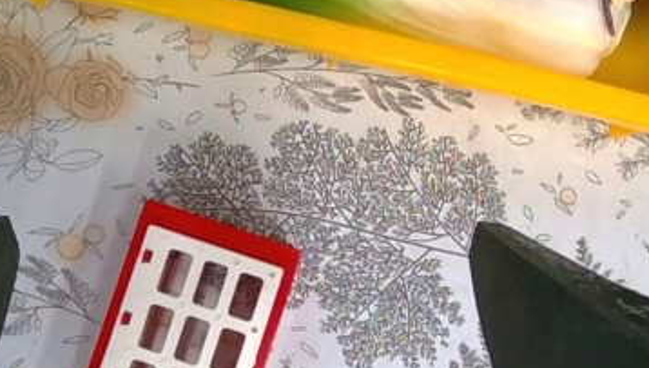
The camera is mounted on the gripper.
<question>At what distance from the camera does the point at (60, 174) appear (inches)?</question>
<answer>Looks like 12.7 in.</answer>
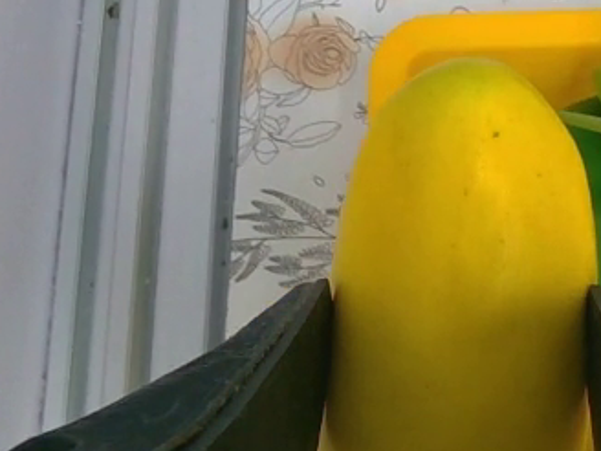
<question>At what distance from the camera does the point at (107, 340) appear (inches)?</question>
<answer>Looks like 13.0 in.</answer>
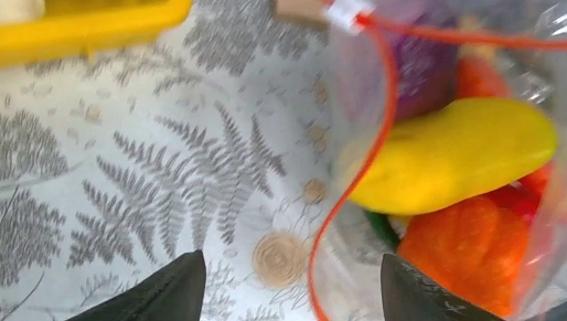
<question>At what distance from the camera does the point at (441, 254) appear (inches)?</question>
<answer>Looks like 10.7 in.</answer>
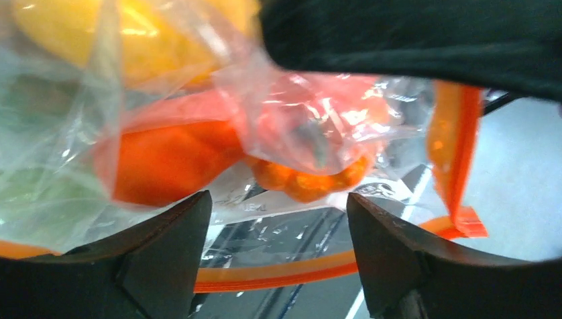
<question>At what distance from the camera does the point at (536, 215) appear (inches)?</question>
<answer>Looks like 15.3 in.</answer>
